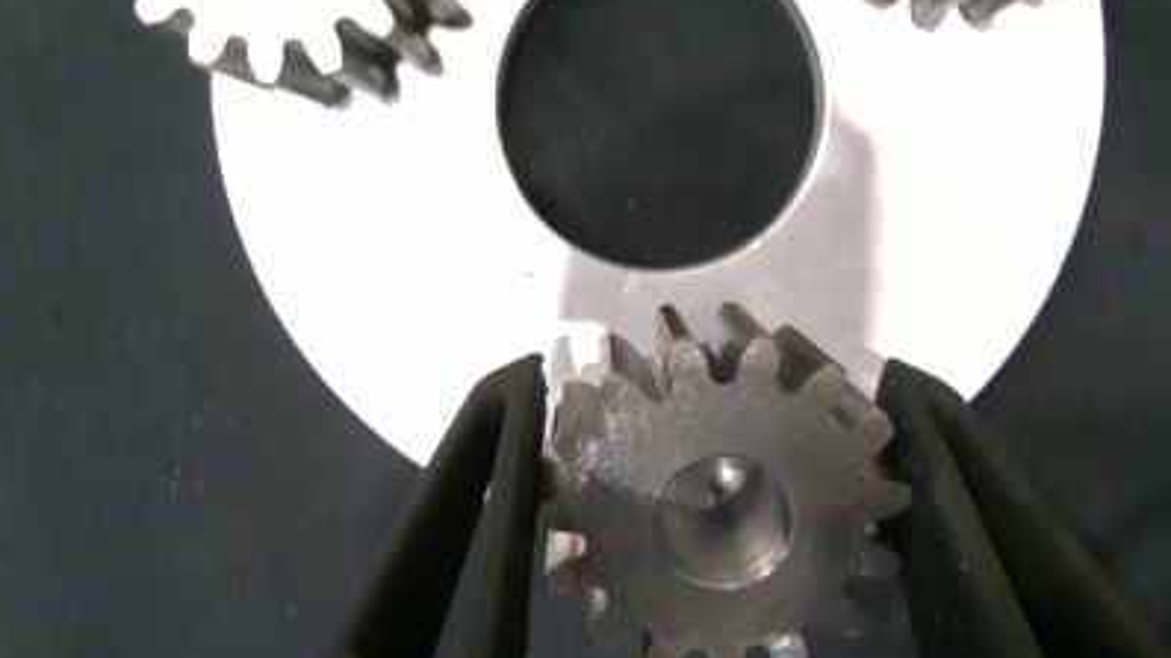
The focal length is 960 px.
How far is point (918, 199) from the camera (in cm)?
15.4
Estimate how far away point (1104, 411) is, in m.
0.167
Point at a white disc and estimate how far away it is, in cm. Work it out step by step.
Pixel: (423, 278)
Edge pixels: (231, 204), (1100, 97)
Span in the image = √((1100 - 231)² + (204 - 97)²) = 876 px
Real span ≈ 14.0 cm
Distance = focal length · real span / span in the image = 960 · 14.0 / 876 = 15.3 cm
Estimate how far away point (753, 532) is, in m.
0.113
